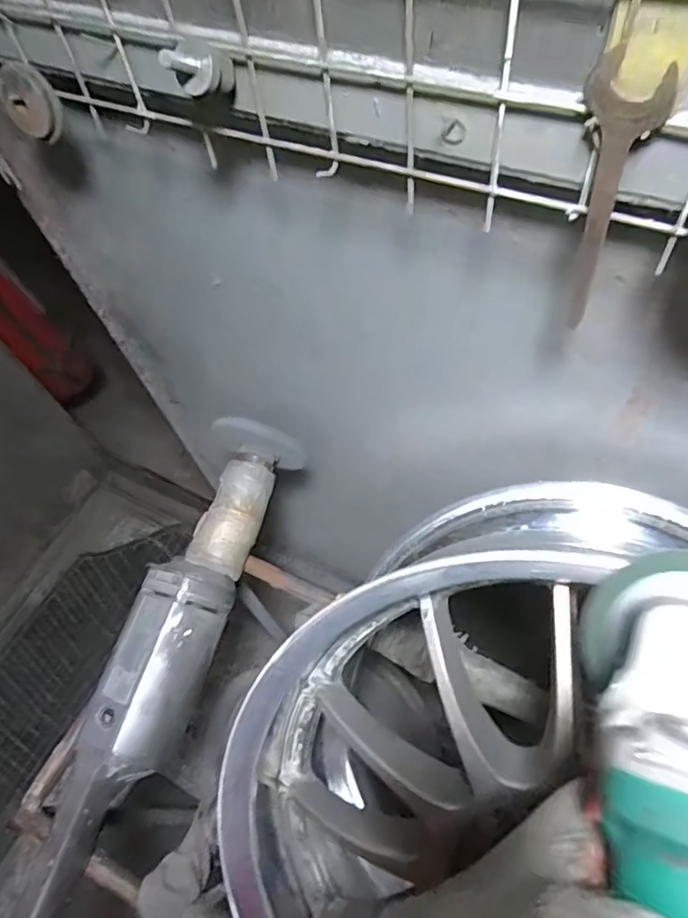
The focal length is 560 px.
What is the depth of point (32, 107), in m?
0.44
